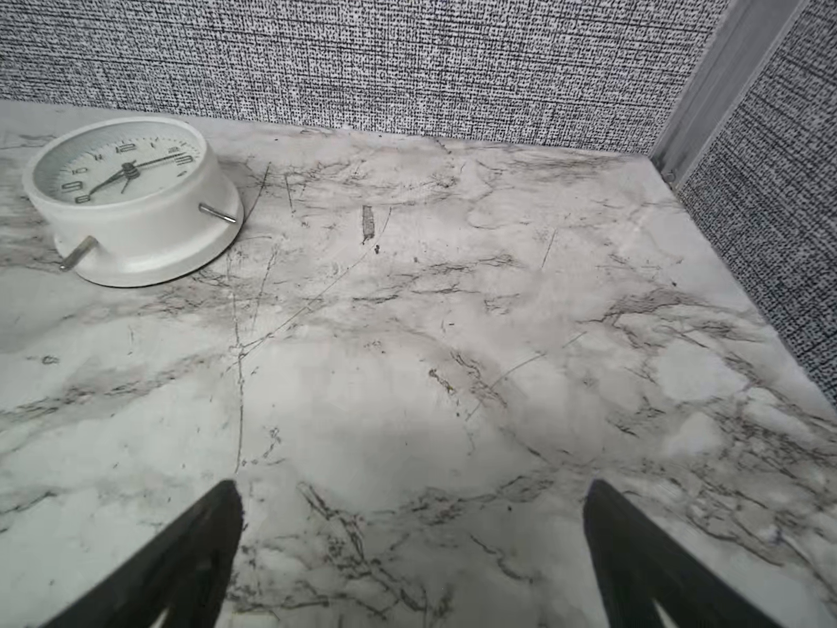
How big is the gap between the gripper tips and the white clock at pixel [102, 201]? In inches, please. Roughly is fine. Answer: approx. 10 in
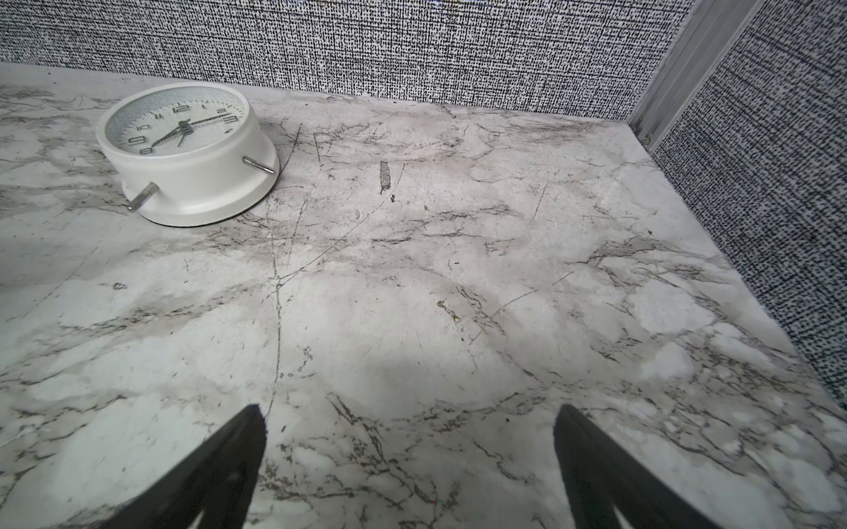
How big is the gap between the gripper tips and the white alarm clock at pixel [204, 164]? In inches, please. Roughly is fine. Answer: approx. 8 in
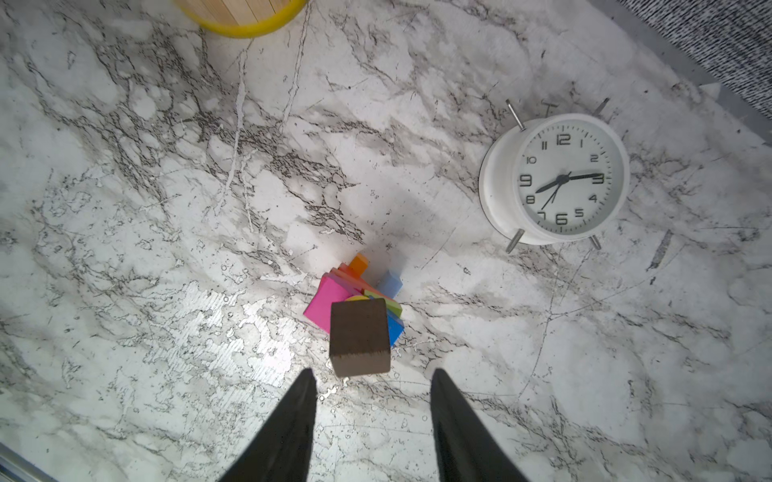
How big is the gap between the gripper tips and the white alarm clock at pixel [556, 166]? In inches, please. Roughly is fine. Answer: approx. 9 in
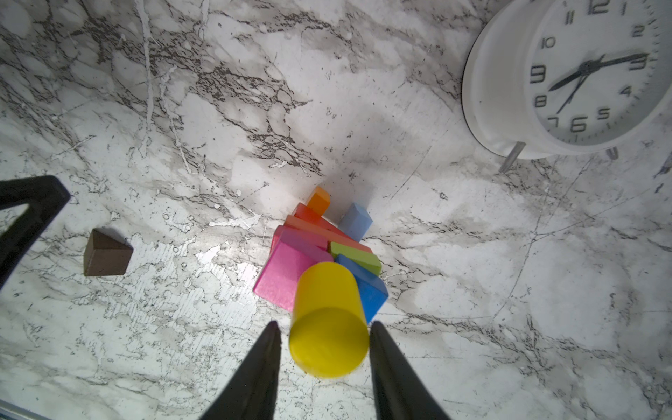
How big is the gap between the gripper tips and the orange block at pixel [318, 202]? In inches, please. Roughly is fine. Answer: approx. 4 in
